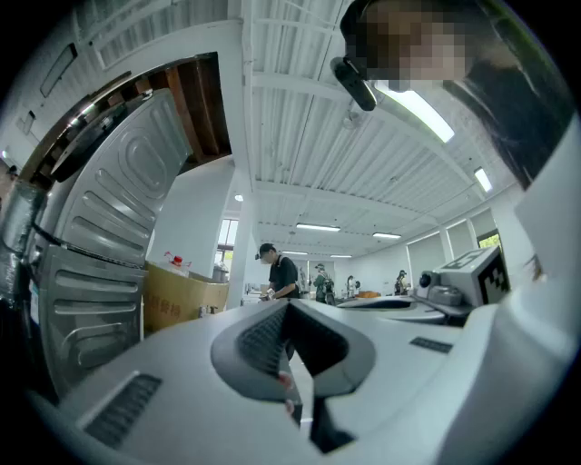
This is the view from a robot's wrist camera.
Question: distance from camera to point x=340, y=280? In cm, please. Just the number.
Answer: 531.6

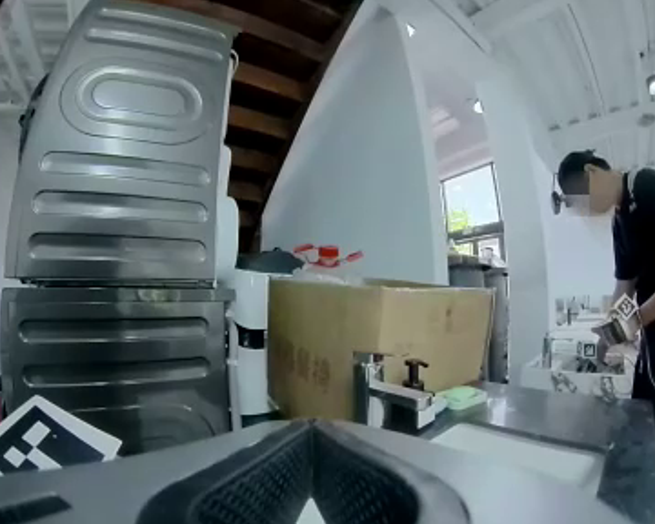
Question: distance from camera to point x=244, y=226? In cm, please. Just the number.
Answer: 221.1

